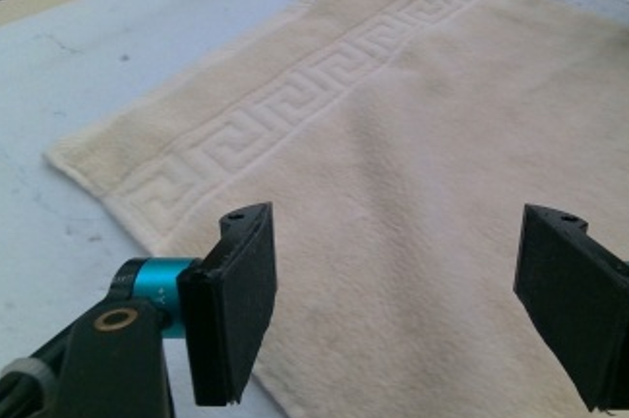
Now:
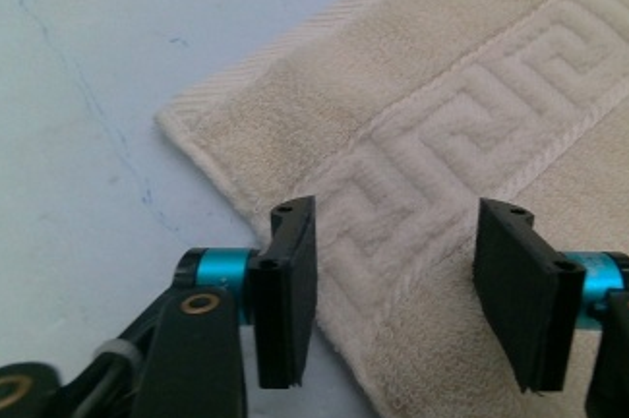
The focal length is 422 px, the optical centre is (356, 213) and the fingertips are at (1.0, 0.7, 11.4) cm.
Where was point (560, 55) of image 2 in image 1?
[286, 100]
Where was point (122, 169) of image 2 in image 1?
[21, 185]
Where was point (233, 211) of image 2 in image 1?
[90, 197]
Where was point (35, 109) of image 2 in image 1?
out of view
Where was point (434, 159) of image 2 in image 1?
[208, 158]
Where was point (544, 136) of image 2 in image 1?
[272, 141]
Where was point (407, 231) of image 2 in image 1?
[189, 194]
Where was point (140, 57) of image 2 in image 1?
[32, 122]
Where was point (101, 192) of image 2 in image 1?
[7, 198]
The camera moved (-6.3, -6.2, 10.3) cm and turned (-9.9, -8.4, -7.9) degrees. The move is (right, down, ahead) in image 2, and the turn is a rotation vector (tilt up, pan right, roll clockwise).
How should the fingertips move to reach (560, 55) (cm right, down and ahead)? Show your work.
In image 1: (286, 100)
Lens distortion: small
Without the rotation = (286, 100) rotated by (9.9, 8.4, 7.9) degrees = (368, 14)
Shift in x = 368 − 560 = -192 px
Pixels from centre = 368 − 356 = 12 px
Depth = (focal length × move right − pixels from centre × move ahead) / shift = (422 × (-6.3) − 12 × 10.3) / (-192) = (-2658.6 − 123.6) / (-192) = -2782.2 / (-192) = 14.5 cm
Right of the camera = (x − centre x) × depth / focal length = (560 − 356) × 14.5 / 422 = 7.0 cm
Down from the camera = (y − centre y) × depth / focal length = (55 − 213) × 14.5 / 422 = -5.4 cm
From the fingertips = (right, down, depth) − fingertips = (7.0, -5.4, 14.5) − (1.0, 0.7, 11.4) = (6.0, -6.1, 3.1) cm
Is that point where the fingertips would close? no
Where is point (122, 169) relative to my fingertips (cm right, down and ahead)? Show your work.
In image 1: (21, 185)
Lens distortion: small
Without the rotation = (21, 185) rotated by (9.9, 8.4, 7.9) degrees = (114, 77)
Shift in y = 77 − 169 = -92 px
Pixels from centre = 77 − 213 = -136 px
Depth = (focal length × move down − pixels from centre × move ahead) / shift = (422 × (-6.2) − (-136) × 10.3) / (-92) = (-2616.4 − (-1400.8)) / (-92) = -1215.6 / (-92) = 13.2 cm
Right of the camera = (x − centre x) × depth / focal length = (122 − 356) × 13.2 / 422 = -7.3 cm
Down from the camera = (y − centre y) × depth / focal length = (169 − 213) × 13.2 / 422 = -1.4 cm
From the fingertips = (right, down, depth) − fingertips = (-7.3, -1.4, 13.2) − (1.0, 0.7, 11.4) = (-8.3, -2.1, 1.8) cm
Is that point where the fingertips would close? no
